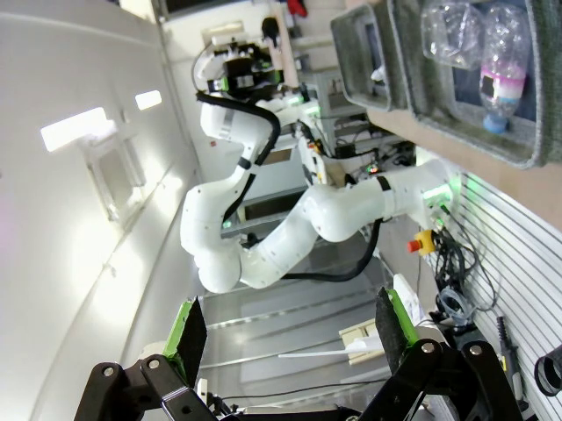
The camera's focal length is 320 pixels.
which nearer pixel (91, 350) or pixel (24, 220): pixel (24, 220)
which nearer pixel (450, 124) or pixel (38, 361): pixel (450, 124)
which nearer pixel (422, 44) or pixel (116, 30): pixel (422, 44)
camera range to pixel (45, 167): 1.73 m
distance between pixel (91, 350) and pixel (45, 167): 1.26 m
